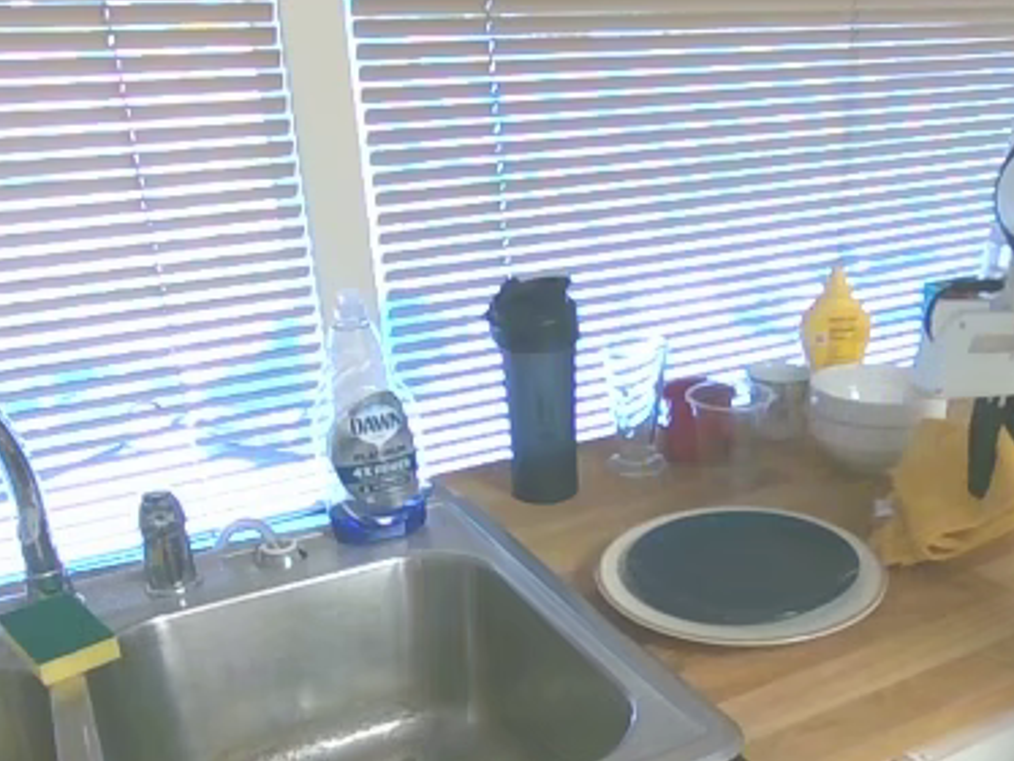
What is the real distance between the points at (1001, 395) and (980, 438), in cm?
4.5
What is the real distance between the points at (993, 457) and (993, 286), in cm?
15.6
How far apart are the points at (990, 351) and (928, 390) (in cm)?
6.2
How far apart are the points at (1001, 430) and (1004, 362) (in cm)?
6.8
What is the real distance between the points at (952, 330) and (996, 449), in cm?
13.9
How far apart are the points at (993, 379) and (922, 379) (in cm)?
6.6
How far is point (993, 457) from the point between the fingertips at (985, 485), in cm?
3.4
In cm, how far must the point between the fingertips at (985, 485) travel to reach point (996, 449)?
4.1
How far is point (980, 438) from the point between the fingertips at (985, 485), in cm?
4.9
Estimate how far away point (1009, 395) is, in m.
0.933
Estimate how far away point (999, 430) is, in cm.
94.5
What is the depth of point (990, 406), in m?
0.930
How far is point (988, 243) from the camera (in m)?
0.890
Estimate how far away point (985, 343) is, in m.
0.892
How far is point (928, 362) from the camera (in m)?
0.886
